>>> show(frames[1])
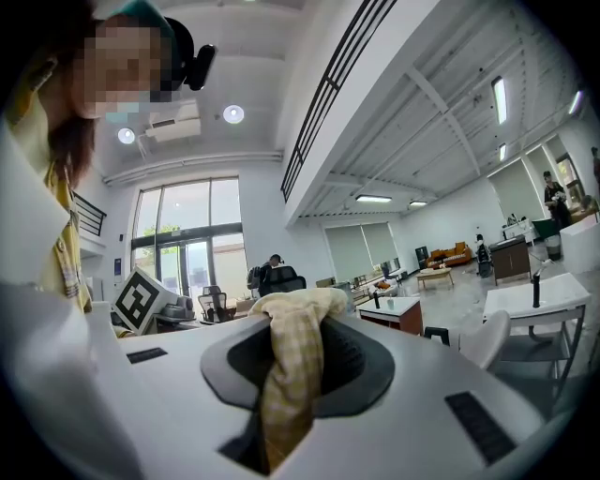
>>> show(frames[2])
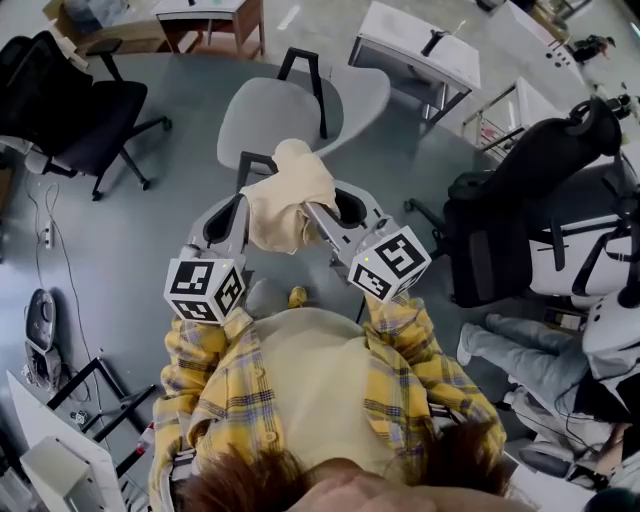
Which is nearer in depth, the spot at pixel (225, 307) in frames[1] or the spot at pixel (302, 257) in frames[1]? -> spot at pixel (225, 307) in frames[1]
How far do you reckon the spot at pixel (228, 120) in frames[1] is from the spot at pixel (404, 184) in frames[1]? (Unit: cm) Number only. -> 483
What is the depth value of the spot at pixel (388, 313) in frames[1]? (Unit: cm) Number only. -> 113
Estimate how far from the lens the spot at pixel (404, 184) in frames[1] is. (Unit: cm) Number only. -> 318
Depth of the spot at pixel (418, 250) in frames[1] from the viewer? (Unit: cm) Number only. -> 474
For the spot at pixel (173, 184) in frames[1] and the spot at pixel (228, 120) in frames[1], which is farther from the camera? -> spot at pixel (173, 184) in frames[1]
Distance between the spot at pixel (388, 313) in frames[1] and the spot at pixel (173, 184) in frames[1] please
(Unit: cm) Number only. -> 605
